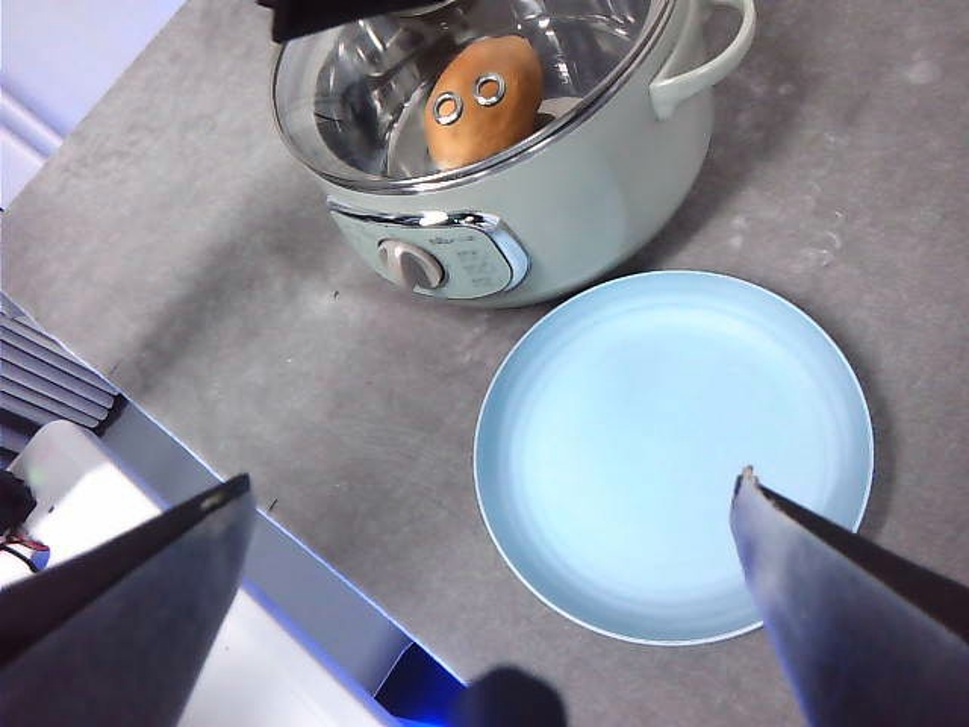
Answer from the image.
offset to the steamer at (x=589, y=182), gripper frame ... right 4.8 centimetres, then up 3.2 centimetres, then forward 23.8 centimetres
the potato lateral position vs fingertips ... left 1.0 centimetres
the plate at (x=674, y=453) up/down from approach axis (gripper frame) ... down 10.6 centimetres
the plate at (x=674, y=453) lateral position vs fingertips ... right 9.6 centimetres
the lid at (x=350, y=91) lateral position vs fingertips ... left 9.4 centimetres
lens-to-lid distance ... 44.5 centimetres
